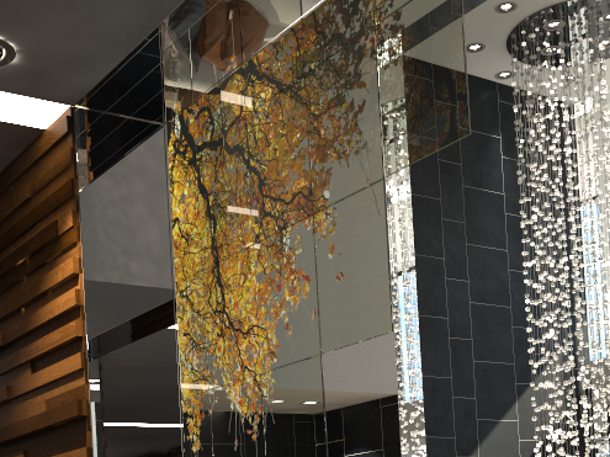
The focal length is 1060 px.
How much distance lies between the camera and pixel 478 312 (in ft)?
33.9

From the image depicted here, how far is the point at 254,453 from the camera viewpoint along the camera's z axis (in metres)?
4.61

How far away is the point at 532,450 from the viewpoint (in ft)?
33.8

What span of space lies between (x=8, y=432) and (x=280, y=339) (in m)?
1.35

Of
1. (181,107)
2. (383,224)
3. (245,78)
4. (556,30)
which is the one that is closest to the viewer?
(181,107)

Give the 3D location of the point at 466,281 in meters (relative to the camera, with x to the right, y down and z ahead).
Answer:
(1.53, 0.50, 10.33)

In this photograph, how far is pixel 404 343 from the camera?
969 centimetres

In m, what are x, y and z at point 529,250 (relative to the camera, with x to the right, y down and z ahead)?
(2.24, 0.23, 10.94)

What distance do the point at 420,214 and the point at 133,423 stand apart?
722cm

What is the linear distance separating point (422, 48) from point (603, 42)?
7.09m

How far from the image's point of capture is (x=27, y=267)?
140 inches

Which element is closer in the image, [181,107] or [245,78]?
[181,107]

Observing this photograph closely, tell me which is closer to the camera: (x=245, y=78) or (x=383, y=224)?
(x=383, y=224)

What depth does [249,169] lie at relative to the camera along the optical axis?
16.1 feet

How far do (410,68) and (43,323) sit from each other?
160 centimetres

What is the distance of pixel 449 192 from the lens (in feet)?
34.4

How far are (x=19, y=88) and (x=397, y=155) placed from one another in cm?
141

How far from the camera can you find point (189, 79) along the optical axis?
10.7 feet

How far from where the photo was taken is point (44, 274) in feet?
11.4

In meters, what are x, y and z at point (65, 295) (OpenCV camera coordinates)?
(-0.72, 0.20, 3.26)

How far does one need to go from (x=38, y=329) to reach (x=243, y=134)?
1760 mm

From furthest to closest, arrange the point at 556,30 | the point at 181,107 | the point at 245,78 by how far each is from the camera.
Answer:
the point at 556,30 → the point at 245,78 → the point at 181,107

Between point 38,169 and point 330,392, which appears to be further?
point 330,392
